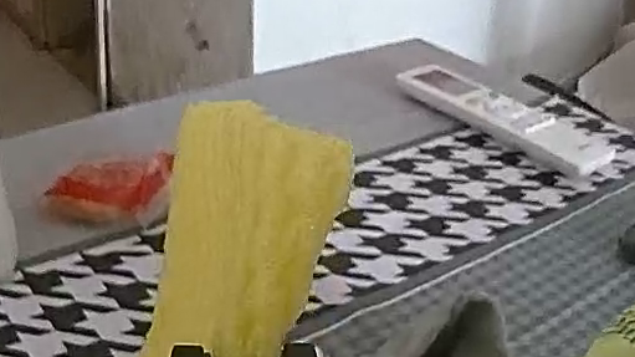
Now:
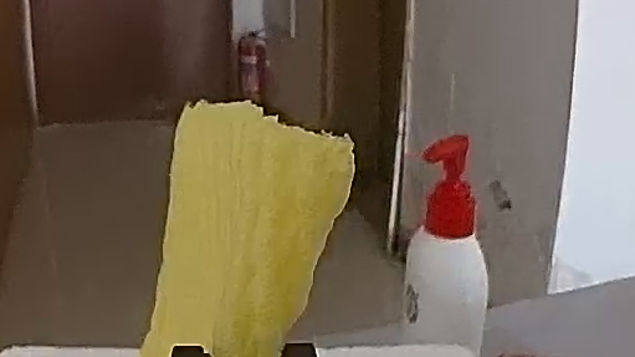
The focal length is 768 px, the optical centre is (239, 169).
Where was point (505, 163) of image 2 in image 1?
[198, 3]
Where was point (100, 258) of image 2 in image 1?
out of view
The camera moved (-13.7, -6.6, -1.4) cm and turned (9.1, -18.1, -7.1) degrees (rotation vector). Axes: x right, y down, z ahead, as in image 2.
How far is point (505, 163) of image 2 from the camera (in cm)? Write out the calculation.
Match in image 1: (198, 3)
Lens distortion: too large to triangulate
Depth by eye ≈ 171.3 cm
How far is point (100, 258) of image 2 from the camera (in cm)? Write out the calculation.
Match in image 1: out of view, so can't triangulate
Depth by eye ≈ 244.6 cm
